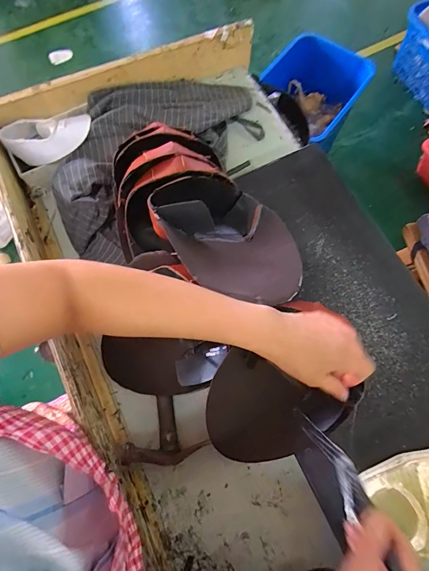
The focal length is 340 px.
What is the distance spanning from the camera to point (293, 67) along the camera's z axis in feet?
4.015

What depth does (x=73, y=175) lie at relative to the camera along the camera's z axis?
1.809 ft

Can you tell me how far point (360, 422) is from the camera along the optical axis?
0.470 m

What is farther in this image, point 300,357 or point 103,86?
point 103,86

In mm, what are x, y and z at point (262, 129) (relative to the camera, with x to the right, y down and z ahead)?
(96, -309, 664)

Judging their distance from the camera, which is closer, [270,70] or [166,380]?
[166,380]

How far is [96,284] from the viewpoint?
0.287 metres

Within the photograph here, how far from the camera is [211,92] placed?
67.2 cm

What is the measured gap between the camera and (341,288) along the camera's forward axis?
53.1 cm

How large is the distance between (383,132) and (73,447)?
188.5cm

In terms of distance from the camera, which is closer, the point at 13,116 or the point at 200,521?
the point at 200,521

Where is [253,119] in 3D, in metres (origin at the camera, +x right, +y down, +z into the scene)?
(0.080, -0.343, 0.690)

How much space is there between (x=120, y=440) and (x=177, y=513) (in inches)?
5.01

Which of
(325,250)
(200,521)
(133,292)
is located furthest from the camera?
(325,250)

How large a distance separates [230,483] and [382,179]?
157.8cm

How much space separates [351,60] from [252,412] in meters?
1.327

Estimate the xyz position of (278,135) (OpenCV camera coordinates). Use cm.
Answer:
(12.8, -29.9, 66.5)

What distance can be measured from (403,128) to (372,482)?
1722 millimetres

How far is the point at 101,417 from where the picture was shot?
0.469 meters

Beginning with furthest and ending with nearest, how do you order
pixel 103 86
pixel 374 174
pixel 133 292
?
1. pixel 374 174
2. pixel 103 86
3. pixel 133 292

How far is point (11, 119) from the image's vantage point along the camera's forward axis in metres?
0.601

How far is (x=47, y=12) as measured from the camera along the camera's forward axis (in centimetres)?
195.2

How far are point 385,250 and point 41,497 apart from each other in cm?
54.7
